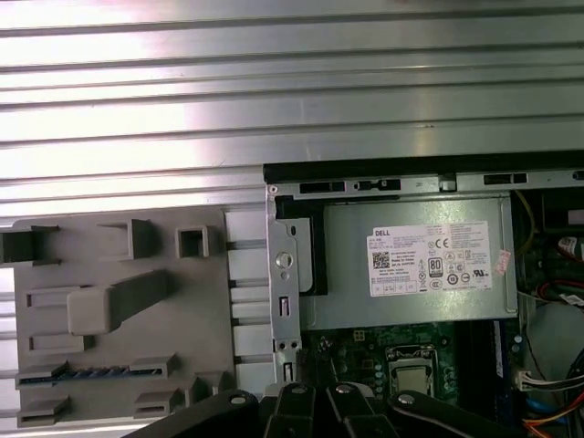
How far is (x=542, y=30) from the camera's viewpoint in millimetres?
390

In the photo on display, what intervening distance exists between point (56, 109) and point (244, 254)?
252mm

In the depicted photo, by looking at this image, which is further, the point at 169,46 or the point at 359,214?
the point at 169,46

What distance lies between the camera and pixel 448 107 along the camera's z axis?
0.387 meters

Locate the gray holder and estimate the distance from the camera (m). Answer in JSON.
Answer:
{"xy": [119, 318], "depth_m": 0.249}

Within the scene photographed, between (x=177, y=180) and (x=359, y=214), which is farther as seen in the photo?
(x=177, y=180)

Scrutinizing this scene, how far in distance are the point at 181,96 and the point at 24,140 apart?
17.3cm

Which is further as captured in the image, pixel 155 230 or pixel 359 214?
pixel 155 230

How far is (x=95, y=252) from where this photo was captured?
1.213ft

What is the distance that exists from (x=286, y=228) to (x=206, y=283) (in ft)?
0.631

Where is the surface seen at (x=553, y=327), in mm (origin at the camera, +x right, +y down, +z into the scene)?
(273, 107, 372)

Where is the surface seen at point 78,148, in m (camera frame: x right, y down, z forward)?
(-0.225, -0.080, 0.380)

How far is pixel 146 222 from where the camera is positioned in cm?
36.5

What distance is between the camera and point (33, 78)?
381 millimetres

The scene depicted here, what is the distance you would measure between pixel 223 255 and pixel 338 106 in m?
0.199

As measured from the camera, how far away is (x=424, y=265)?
0.734 ft

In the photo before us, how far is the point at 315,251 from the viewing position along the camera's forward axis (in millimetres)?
211

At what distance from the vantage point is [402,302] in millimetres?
223
